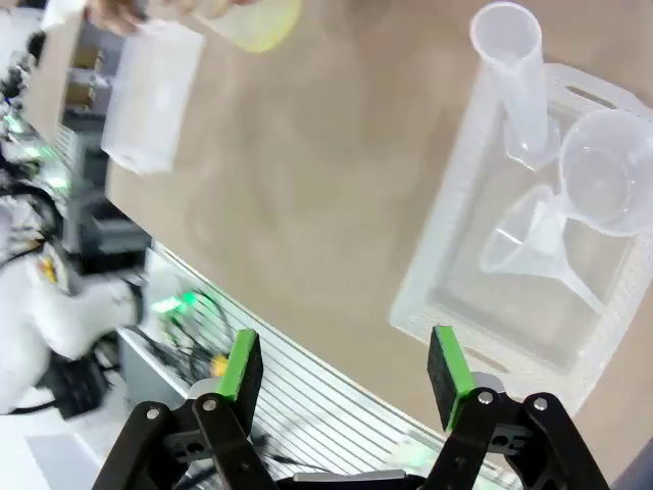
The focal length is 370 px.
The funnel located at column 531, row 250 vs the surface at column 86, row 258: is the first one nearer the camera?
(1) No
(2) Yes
2

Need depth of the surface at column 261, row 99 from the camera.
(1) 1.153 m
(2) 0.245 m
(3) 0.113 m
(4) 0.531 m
4

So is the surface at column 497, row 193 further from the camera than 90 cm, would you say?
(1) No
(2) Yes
1

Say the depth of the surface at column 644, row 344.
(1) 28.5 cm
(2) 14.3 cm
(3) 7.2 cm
1

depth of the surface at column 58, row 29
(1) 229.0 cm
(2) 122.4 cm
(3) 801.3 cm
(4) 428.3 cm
2

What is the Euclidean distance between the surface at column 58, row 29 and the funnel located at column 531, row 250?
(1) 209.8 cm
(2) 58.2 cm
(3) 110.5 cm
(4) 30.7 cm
1

